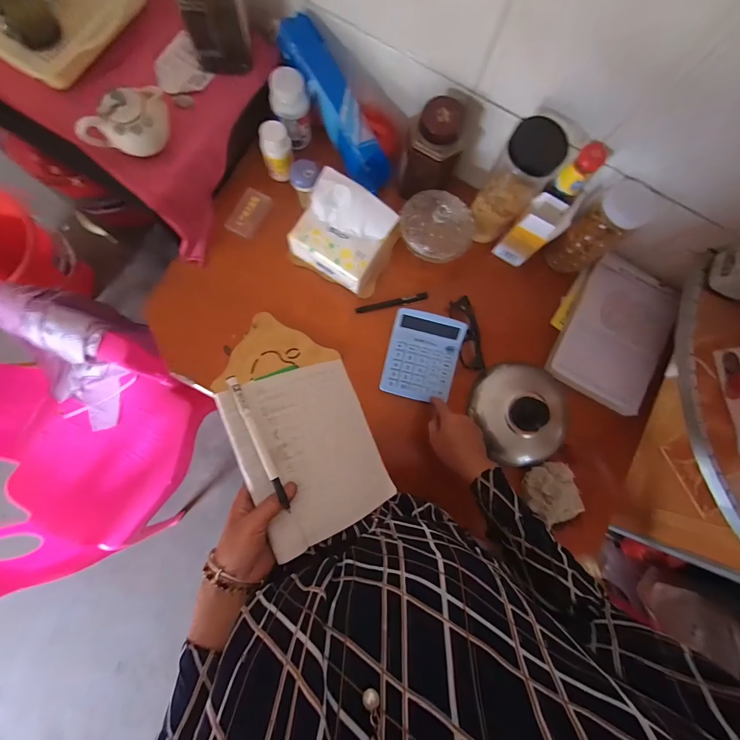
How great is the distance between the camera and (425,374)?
595 millimetres

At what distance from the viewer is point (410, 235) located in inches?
23.06

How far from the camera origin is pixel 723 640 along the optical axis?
1271 millimetres

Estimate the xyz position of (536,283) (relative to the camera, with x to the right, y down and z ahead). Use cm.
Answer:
(31.6, -16.5, 65.6)

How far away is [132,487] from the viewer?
3.031 ft

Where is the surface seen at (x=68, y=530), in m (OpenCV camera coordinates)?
(-0.736, 0.391, 0.844)

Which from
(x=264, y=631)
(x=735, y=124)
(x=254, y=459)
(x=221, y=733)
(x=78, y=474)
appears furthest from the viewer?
(x=78, y=474)

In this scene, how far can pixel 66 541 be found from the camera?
2.745ft

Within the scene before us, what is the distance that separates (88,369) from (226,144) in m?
0.704

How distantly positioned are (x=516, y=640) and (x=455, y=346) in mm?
435

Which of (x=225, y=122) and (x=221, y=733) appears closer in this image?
(x=221, y=733)

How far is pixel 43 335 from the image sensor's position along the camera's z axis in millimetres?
704

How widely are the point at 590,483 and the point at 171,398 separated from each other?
104.5 cm

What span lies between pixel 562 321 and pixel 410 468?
0.401 meters

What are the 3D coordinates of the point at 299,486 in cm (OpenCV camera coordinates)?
(-8.1, 13.4, 39.8)

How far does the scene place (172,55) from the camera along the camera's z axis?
1.838 feet

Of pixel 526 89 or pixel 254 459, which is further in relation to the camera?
pixel 526 89

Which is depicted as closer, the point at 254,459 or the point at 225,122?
the point at 254,459

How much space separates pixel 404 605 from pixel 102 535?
38.27 inches

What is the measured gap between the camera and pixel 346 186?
19.92 inches

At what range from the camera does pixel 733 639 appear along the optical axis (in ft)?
4.241

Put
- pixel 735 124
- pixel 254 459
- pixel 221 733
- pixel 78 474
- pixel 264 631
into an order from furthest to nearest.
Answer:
pixel 78 474
pixel 735 124
pixel 254 459
pixel 264 631
pixel 221 733

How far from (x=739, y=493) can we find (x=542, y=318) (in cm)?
39.5
